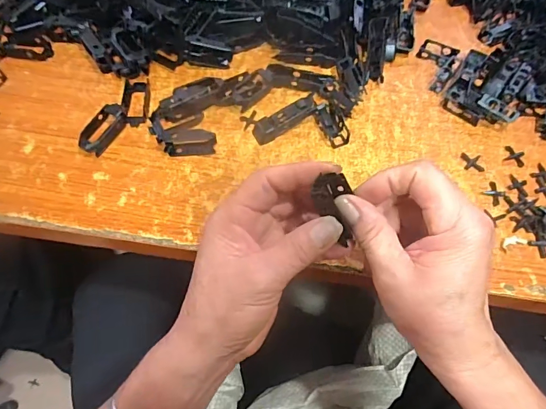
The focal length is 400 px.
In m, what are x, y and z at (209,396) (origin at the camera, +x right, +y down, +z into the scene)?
(-0.041, 0.128, 0.257)

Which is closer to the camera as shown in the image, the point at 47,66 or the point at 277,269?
the point at 277,269

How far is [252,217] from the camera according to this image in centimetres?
25.6

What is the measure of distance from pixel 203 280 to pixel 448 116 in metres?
0.293

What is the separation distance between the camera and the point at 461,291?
0.207 metres

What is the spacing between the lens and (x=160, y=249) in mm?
327

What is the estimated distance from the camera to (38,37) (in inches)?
17.05

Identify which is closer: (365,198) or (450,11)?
(365,198)

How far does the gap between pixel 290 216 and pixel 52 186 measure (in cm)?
21.3

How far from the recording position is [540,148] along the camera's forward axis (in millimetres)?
365

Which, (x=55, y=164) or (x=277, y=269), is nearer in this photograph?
(x=277, y=269)

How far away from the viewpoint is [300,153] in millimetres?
370

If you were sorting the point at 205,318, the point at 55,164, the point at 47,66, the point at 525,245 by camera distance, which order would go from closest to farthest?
1. the point at 205,318
2. the point at 525,245
3. the point at 55,164
4. the point at 47,66

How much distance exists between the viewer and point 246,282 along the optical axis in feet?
0.759

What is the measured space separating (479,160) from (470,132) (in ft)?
0.111

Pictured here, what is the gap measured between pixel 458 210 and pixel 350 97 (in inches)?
8.15

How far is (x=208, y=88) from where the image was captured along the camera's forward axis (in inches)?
15.36

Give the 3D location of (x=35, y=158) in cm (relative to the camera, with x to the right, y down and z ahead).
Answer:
(-20.8, -3.9, 36.7)

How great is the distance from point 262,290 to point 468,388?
0.131 metres

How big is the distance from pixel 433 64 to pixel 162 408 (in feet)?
1.329

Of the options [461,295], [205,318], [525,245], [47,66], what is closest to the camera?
[461,295]

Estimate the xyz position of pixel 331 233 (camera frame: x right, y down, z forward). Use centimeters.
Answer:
(3.6, 1.9, 23.7)

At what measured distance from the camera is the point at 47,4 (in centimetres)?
43.5
